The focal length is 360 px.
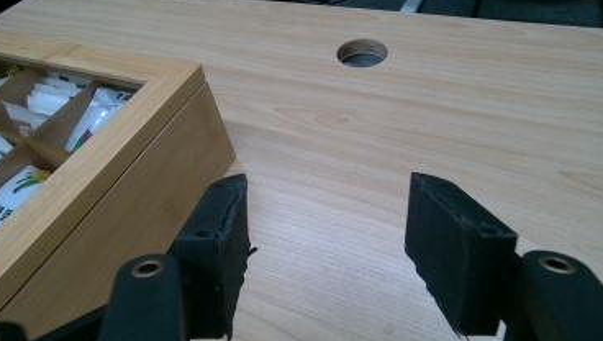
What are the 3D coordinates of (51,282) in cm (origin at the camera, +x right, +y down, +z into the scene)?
(-11.4, 5.1, 16.0)

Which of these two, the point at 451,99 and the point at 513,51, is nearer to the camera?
the point at 451,99

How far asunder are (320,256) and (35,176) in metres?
0.175

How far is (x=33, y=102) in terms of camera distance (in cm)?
25.3

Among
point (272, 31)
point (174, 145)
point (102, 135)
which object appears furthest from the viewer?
point (272, 31)

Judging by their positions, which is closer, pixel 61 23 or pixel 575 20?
pixel 61 23

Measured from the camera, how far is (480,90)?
300 mm

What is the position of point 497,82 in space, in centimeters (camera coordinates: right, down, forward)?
(16.6, -7.4, 30.4)

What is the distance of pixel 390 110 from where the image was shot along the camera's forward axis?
0.975ft

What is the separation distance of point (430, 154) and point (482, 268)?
0.667 feet

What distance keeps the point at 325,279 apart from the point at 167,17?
1.310 feet

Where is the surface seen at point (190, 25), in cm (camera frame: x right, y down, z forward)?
(-13.4, -17.6, 43.1)

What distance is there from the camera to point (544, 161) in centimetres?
24.8

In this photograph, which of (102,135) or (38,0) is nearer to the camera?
(102,135)

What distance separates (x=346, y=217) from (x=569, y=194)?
144mm

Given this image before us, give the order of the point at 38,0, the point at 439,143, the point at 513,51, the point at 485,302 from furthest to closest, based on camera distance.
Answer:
1. the point at 38,0
2. the point at 513,51
3. the point at 439,143
4. the point at 485,302

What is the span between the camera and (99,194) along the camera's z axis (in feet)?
0.567

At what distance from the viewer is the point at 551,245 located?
21.0 cm

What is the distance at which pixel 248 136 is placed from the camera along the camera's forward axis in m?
0.297

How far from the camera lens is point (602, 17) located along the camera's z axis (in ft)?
4.781

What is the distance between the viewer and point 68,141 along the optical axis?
228mm

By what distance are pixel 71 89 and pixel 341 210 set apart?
21.5 cm

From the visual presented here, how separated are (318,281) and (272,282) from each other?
28 mm
